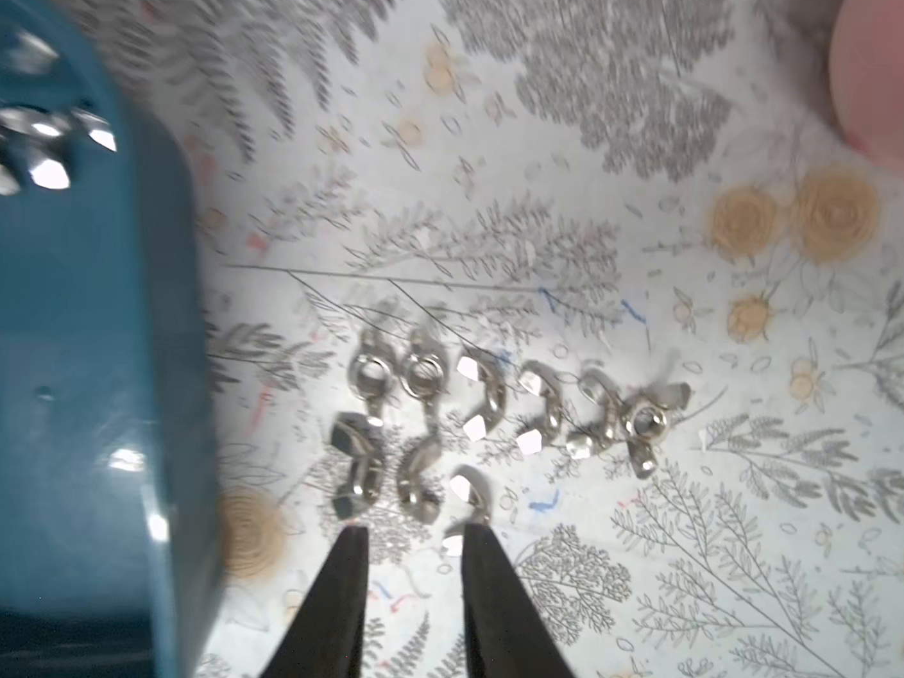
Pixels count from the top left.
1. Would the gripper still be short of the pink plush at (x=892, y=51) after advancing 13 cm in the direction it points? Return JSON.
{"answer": false}
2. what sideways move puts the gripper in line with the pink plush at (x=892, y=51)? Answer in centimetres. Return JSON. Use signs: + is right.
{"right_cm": 14.8}
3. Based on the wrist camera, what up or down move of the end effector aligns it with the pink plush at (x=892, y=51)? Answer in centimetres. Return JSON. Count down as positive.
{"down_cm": -9.3}
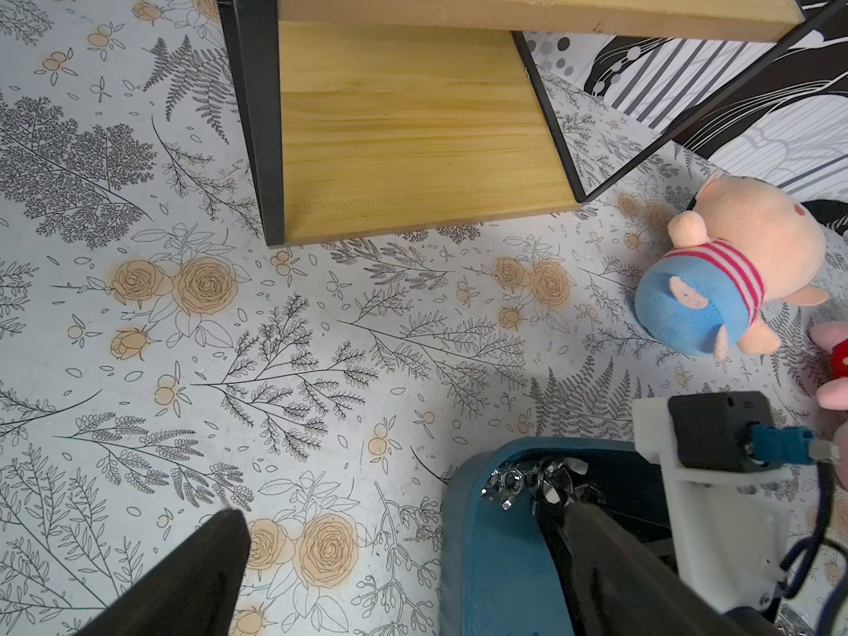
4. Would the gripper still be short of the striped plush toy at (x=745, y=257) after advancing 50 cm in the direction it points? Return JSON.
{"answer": false}
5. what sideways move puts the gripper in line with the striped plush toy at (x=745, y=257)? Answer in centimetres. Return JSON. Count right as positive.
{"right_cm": 29.4}
